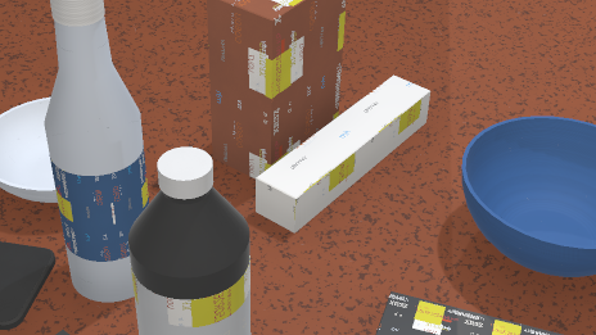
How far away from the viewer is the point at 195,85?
884mm

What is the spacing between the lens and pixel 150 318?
1.788 ft

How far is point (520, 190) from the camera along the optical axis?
0.754 meters

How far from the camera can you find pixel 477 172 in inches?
28.73

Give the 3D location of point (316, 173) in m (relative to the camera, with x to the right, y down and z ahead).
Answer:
(0.015, 0.005, 0.725)

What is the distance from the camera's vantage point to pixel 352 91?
88.3cm

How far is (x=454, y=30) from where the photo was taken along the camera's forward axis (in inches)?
38.69

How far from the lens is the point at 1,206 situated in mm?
741

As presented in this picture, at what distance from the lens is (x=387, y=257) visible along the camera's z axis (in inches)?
27.76

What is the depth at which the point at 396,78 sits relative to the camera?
0.836 m
